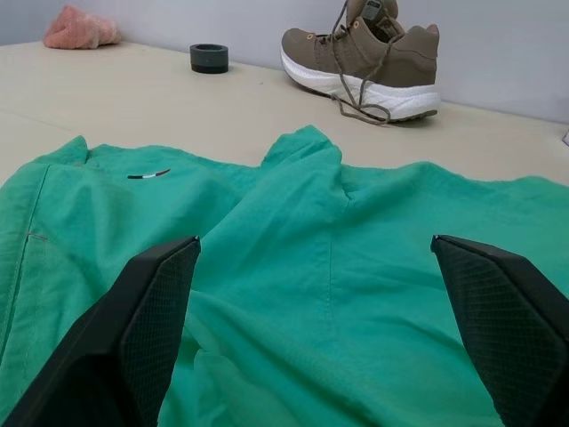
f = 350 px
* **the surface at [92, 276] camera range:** 189 millimeters
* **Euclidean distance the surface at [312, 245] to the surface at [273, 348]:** 83 millimeters
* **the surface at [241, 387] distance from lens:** 138 millimeters
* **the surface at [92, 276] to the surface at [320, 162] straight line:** 164 millimeters
